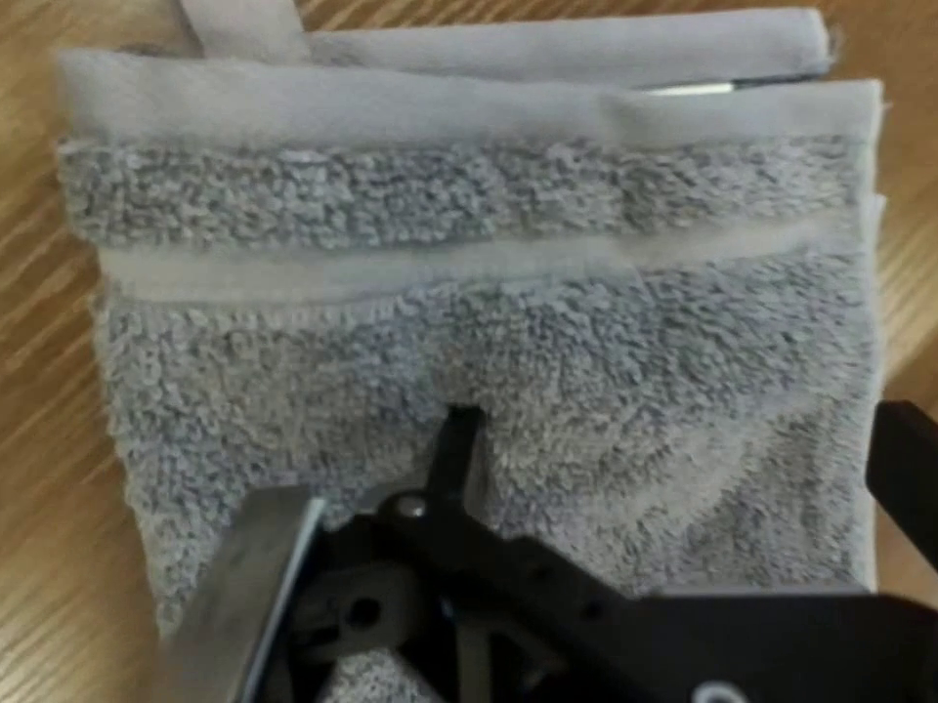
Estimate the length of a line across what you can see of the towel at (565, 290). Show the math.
Real size ≈ 16.6 cm
Endpoints: (96, 323), (872, 269)
Size in pixels = √((872 - 96)² + (323 - 269)²) = 778 px
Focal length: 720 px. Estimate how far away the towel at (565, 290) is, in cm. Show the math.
Depth = focal length × real size / size in pixels = 720 × 16.6 / 778 = 15.4 cm
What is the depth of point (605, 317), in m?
0.155
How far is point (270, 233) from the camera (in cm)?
13.5
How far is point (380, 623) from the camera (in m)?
0.101
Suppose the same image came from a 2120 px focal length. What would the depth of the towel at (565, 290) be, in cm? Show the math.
Depth = focal length × real size / size in pixels = 2120 × 16.6 / 778 = 45.2 cm
